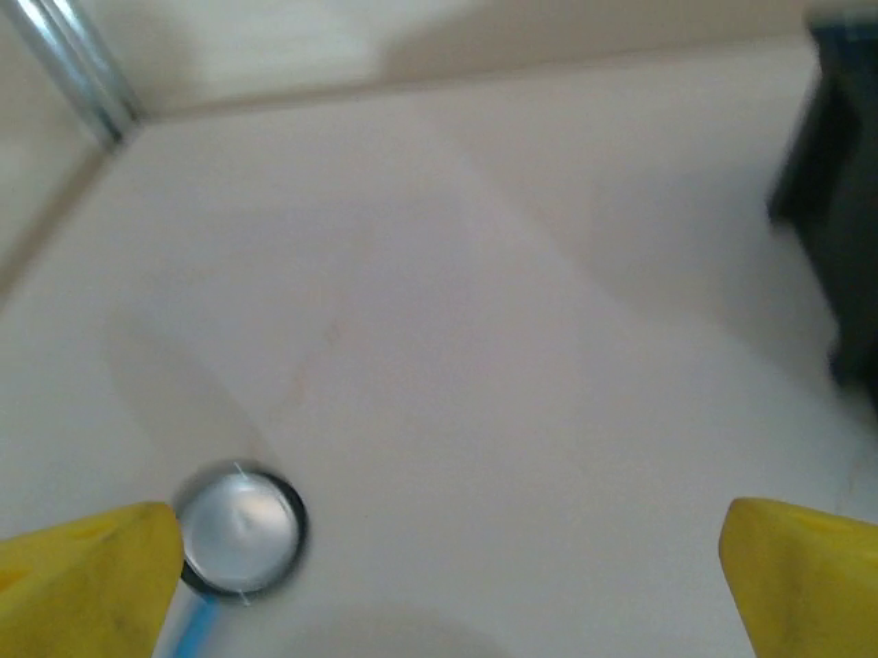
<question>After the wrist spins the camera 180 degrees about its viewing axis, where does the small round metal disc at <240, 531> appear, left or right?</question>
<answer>Right</answer>
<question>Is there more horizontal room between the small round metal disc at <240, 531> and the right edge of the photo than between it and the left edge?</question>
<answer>Yes</answer>
